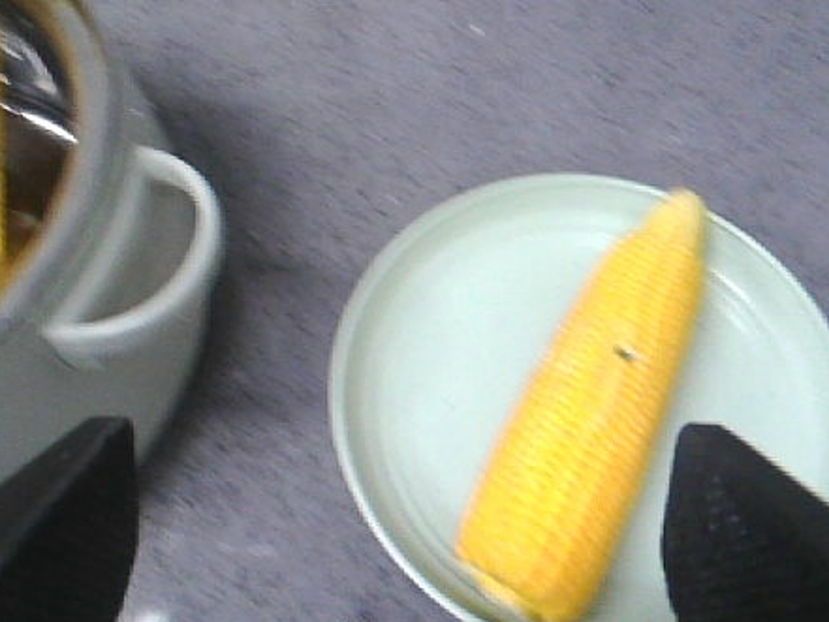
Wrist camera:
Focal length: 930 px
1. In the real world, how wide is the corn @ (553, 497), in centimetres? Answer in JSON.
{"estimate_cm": 4.7}
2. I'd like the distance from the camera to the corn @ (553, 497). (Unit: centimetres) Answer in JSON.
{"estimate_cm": 31.3}
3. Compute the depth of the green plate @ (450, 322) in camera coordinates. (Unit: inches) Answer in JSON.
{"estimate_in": 15.5}
